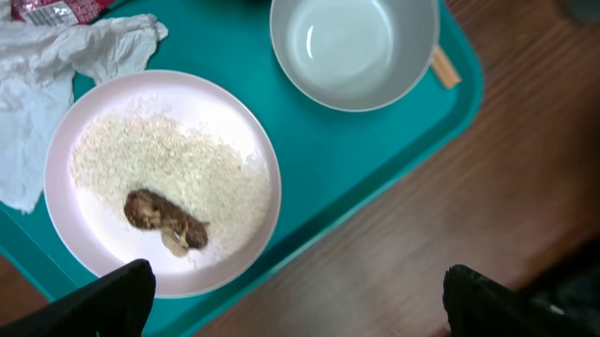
[request] how far sideways is the white napkin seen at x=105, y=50 from the tool tip
(in inches) Just the number. Positive means right.
[reply] -5.9
[request] In the image seen by the wrist camera, must the arm shift upward or downward to aim at the white napkin?
[reply] up
[request] which one closer to gripper, the white plate seen at x=103, y=244 or the teal serving tray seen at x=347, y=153?
[reply] teal serving tray
[request] What's the depth of the white napkin in this frame (inches)? Just the number.
[reply] 9.0
